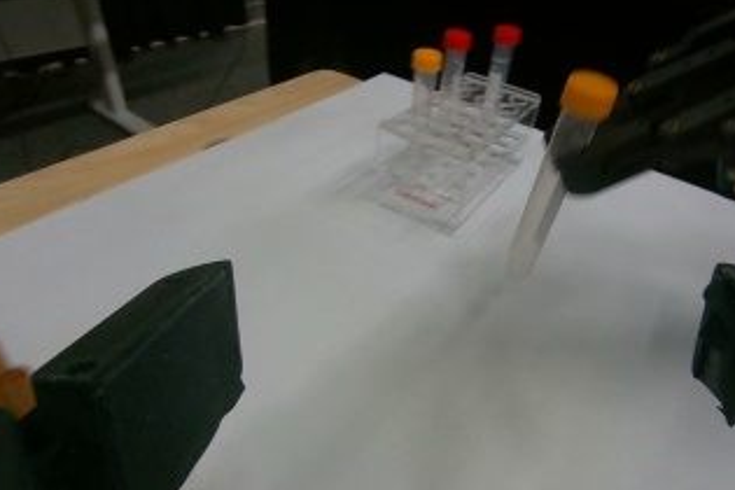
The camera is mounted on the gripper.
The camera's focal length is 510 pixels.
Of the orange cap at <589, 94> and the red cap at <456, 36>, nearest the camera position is the orange cap.
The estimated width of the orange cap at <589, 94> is 0.020 m.
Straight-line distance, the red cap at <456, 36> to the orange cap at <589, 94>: 0.237 m.
